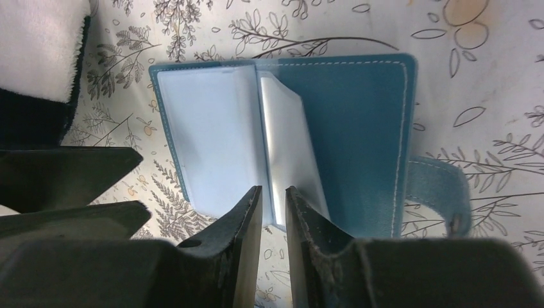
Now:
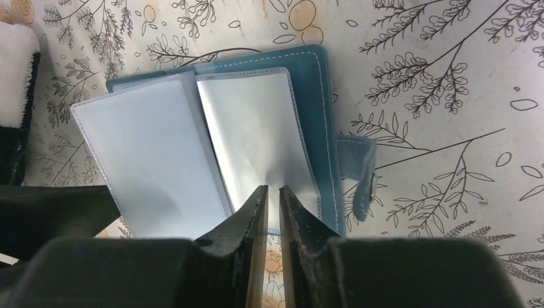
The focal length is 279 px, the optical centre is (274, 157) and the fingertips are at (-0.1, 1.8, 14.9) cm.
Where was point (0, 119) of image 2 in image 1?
[48, 92]
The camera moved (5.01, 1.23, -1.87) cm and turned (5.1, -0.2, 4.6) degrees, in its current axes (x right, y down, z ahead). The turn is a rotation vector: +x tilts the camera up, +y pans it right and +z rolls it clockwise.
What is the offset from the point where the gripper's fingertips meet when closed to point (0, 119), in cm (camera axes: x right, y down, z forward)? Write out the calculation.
Match in image 1: (48, 92)
Lens distortion: small
Corrected for the turn = (48, 92) rotated by (-5.1, 0.2, -4.6) degrees = (49, 136)
Disparity in x = 49 - 0 = 49 px
Pixels from centre = 49 - 274 = -225 px
Depth = (focal length * move right - pixels from centre * move ahead) / disparity = (279 * 5.01 - (-225) * (-1.87)) / 49 = (1397.79 - 420.75) / 49 = 977.04 / 49 = 19.9 cm
Right of the camera: about -19.8 cm
Down from the camera: about -2.7 cm
Offset = (right, down, depth) - fingertips = (-19.8, -2.7, 19.9) - (-0.1, 1.8, 14.9) = (-19.7, -4.5, 5.0) cm
Between the fingers? no
